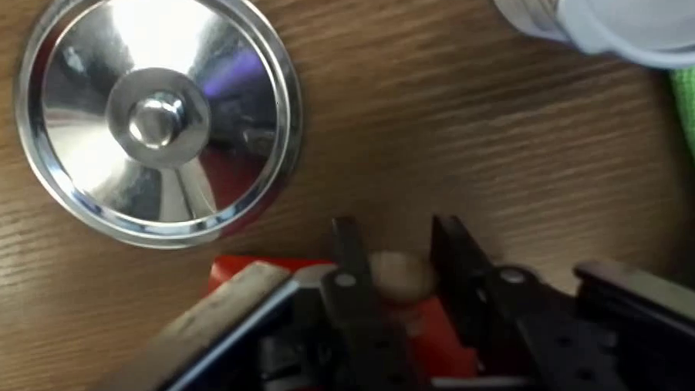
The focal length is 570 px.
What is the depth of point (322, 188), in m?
0.216
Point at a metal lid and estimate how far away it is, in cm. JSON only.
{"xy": [157, 90], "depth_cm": 20.2}
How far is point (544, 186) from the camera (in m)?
0.216
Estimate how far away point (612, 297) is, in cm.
12.2
